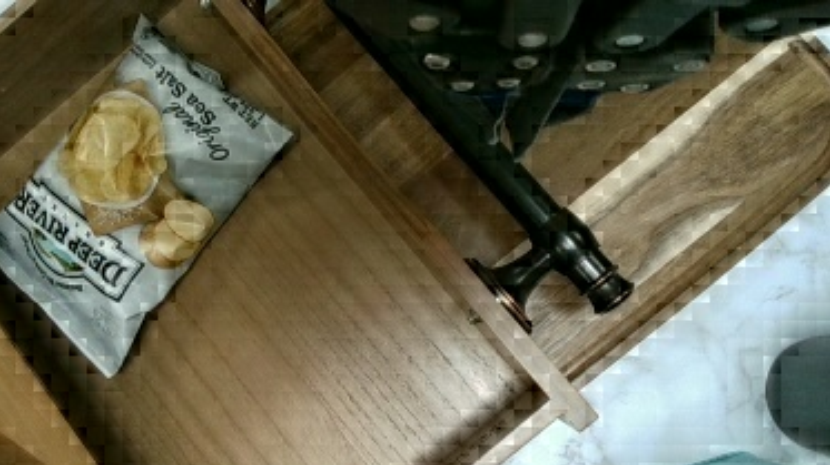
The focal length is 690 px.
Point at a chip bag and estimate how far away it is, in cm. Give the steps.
Location: (141, 183)
Endpoints: (45, 308), (217, 75)
Apparent span = √((217 − 45)² + (308 − 75)²) = 290 px
Physical span ≈ 17.4 cm
Distance from the camera = focal length × physical span / apparent span = 690 × 17.4 / 290 = 41.4 cm
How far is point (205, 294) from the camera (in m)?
0.429
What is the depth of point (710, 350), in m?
0.427
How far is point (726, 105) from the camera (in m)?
0.426
